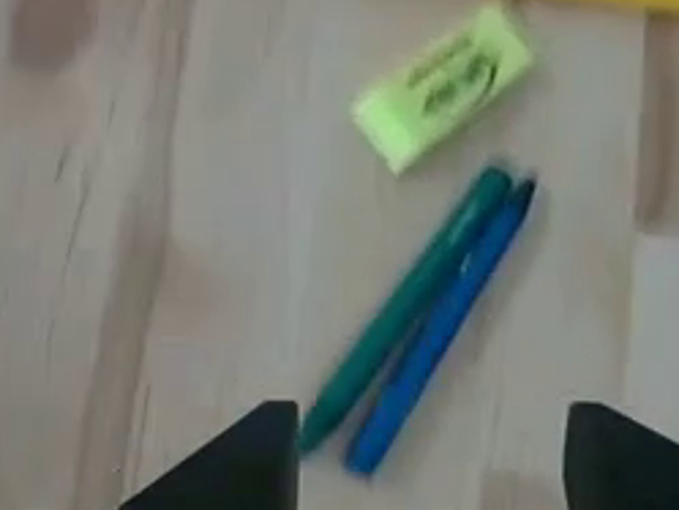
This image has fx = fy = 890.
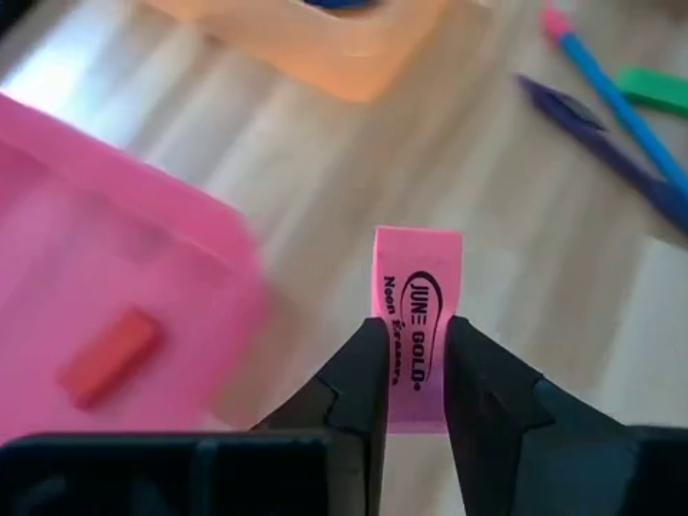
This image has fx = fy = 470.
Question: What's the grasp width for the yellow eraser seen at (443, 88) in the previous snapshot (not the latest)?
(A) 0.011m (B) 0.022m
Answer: (B) 0.022m

